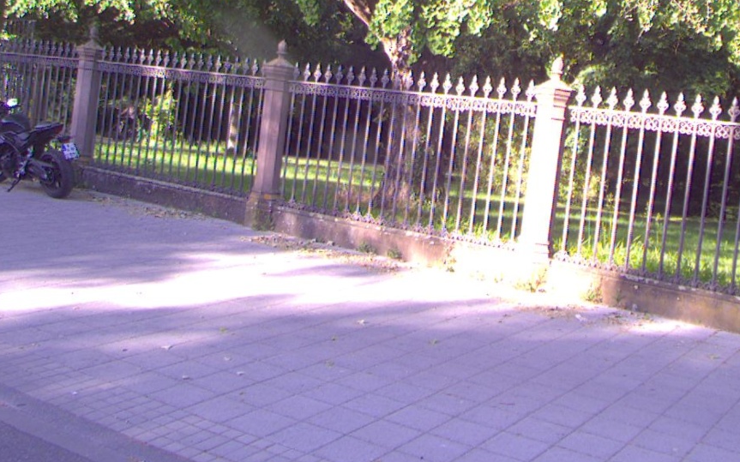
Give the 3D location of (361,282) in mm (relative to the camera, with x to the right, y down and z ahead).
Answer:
(-66, 457, 8122)

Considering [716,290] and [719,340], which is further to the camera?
[716,290]

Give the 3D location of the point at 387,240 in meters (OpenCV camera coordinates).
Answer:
(0.20, 0.09, 9.40)

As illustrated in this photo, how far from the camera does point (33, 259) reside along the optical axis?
805cm

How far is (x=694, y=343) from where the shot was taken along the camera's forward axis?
6756 millimetres

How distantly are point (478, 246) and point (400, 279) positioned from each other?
3.18 ft

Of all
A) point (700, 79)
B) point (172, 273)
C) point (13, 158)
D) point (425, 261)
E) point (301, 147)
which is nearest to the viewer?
point (172, 273)

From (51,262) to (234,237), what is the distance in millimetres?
2317

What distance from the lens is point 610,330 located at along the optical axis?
22.8 feet

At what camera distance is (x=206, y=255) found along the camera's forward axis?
345 inches

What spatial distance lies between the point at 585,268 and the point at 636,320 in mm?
813

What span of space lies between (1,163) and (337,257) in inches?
208

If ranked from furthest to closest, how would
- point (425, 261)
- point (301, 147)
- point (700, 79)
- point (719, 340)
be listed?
point (700, 79) → point (301, 147) → point (425, 261) → point (719, 340)

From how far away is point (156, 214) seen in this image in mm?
10816

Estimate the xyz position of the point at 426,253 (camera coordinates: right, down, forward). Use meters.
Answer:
(0.62, 0.23, 9.11)

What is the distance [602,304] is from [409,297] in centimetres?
187

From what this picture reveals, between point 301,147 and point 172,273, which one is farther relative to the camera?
point 301,147

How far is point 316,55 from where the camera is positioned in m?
32.2

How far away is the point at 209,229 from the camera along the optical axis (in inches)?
401

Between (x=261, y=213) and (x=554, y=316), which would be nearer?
(x=554, y=316)

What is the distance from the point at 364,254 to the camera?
9.52 meters

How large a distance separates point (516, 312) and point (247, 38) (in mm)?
23500

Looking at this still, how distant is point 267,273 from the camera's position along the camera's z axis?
8.17 m
